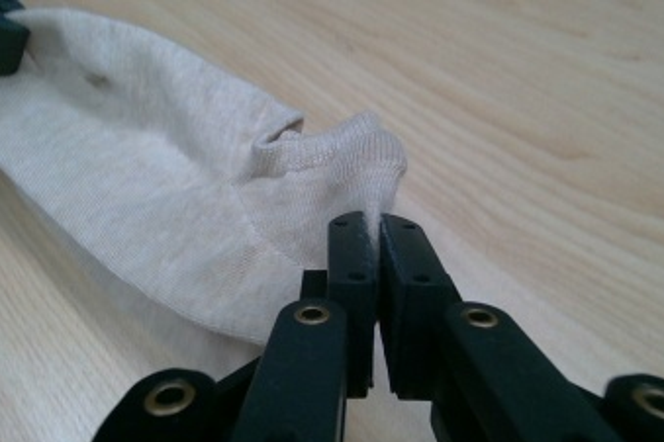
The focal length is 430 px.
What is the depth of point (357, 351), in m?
0.08
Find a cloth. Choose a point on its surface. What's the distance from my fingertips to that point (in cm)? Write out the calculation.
Where the fingertips would meet: pixel (369, 259), depth ≈ 11.2 cm
Cloth: pixel (159, 159), depth ≈ 15.3 cm
Ahead = object depth - fingertip depth = 15.3 - 11.2 = 4.1 cm
Right of the fingertips ≈ -7.3 cm
Down from the fingertips ≈ -3.4 cm
Distance = √(ahead² + right² + down²) = √(4.1² + (-7.3)² + (-3.4)²) = 9.0 cm
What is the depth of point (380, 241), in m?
0.10
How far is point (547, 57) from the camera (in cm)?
24.3
